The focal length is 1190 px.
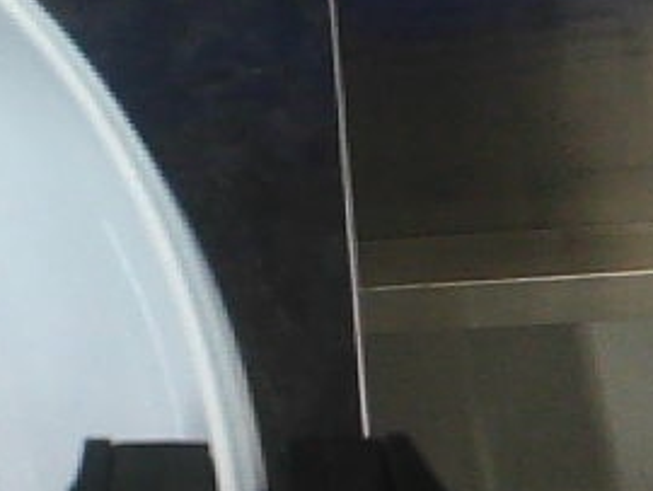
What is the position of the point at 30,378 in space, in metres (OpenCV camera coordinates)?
(-0.037, 0.016, 0.147)

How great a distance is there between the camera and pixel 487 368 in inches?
50.48

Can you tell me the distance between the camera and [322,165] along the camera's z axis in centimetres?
32.8

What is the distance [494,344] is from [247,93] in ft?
3.227

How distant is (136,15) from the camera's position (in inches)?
14.48

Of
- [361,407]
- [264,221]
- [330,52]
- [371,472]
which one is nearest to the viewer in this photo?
[371,472]

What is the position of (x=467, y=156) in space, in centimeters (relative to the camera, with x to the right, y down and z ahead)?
(10.2, -6.5, 87.7)

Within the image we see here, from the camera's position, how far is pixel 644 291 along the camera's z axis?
812 mm

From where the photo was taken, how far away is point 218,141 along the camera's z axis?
1.100ft

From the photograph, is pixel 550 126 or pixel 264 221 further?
pixel 550 126

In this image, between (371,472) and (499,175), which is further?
(499,175)

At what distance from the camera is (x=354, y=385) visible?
0.949ft

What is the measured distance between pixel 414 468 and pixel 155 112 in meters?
0.248

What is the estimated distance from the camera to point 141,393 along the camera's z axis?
139 mm

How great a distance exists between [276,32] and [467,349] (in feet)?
3.167

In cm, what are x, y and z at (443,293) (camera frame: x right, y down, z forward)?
(7.7, 3.2, 80.5)

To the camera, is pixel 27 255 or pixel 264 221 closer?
pixel 27 255

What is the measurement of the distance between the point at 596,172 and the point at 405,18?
0.214 m

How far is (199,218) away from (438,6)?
27.37 inches

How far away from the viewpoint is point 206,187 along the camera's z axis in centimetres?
32.6

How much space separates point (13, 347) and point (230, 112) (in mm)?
201

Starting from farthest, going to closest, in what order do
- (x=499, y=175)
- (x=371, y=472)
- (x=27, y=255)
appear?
(x=499, y=175) → (x=27, y=255) → (x=371, y=472)

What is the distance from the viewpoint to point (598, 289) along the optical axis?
808 millimetres
